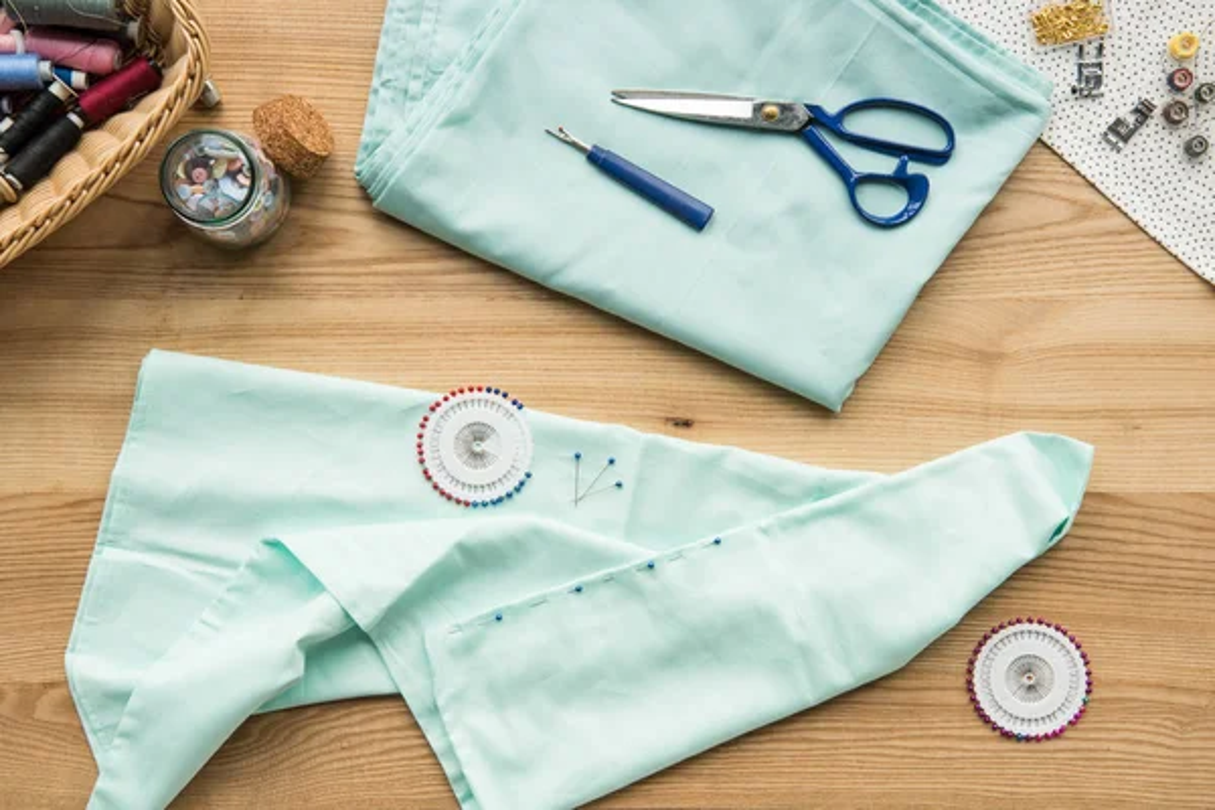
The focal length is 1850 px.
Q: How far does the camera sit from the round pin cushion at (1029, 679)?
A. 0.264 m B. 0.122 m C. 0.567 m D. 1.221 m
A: D. 1.221 m
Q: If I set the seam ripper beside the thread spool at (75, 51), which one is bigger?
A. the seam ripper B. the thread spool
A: A. the seam ripper
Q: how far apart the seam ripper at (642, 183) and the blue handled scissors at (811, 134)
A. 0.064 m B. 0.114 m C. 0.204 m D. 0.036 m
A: B. 0.114 m
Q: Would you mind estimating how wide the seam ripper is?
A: 0.016 m
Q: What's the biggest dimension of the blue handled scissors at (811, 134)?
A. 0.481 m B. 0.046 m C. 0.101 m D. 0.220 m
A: D. 0.220 m
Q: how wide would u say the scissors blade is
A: 0.018 m
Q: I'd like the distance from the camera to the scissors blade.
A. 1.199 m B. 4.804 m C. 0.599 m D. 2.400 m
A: A. 1.199 m
